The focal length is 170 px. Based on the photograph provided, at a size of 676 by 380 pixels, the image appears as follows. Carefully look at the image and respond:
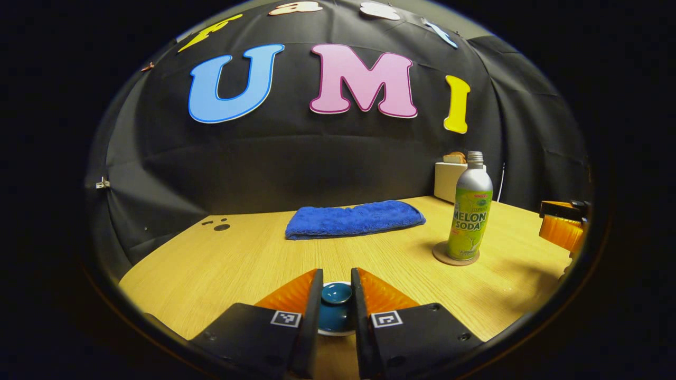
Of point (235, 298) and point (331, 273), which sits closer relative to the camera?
point (235, 298)

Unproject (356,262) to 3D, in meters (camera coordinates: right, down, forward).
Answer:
(0.032, 0.128, 0.259)

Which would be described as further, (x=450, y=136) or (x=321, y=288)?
(x=450, y=136)

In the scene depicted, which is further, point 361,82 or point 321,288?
point 361,82

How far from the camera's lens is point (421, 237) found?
0.322 meters

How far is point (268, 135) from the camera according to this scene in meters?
0.422

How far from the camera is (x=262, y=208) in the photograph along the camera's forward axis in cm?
51.5

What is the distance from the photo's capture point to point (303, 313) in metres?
0.070

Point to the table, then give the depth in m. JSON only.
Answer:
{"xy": [253, 258], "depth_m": 0.266}

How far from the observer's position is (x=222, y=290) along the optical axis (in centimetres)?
16.5

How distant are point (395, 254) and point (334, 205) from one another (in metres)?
0.313

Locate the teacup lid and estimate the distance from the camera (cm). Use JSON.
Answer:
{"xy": [336, 293], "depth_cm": 10.6}

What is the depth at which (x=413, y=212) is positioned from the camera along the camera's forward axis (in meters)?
0.411

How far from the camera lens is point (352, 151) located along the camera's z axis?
0.491m

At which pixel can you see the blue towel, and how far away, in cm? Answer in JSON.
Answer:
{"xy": [355, 218], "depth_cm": 41.3}

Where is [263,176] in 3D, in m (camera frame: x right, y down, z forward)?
(-0.222, -0.062, 0.471)

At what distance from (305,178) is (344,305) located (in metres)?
0.439

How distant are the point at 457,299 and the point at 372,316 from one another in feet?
0.564

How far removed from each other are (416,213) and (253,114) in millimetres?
538

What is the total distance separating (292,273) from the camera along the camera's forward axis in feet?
0.755
